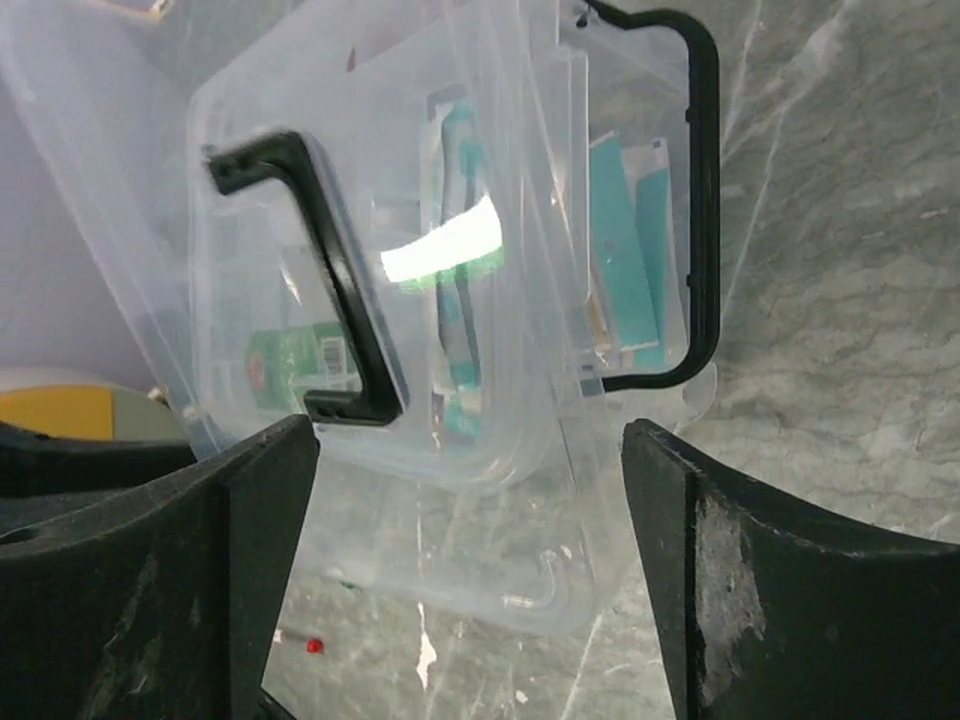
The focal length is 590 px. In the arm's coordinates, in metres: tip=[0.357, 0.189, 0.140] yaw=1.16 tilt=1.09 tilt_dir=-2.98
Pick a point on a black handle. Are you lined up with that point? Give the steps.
Black handle: at (281, 156)
Going straight down, the gripper lands at: (501, 419)
Offset right in the picture ~ -0.098 m
Offset up in the picture ~ 0.086 m
Picture right, in the arm's axes = (cos(yaw), sin(yaw)) = (cos(1.16), sin(1.16)) = (0.399, 0.917)
Picture up, in the arm's axes = (-sin(yaw), cos(yaw)) = (-0.917, 0.399)
Move = offset right * picture right + offset up * picture up = -0.098 * (0.399, 0.917) + 0.086 * (-0.917, 0.399) = (-0.118, -0.056) m
Goal = tip + move = (0.357, 0.189) + (-0.118, -0.056) = (0.239, 0.133) m
Distance to move = sqrt((-0.118)**2 + (-0.056)**2) = 0.131 m
Lined up (within 0.02 m)? 0.131 >= 0.02, so no
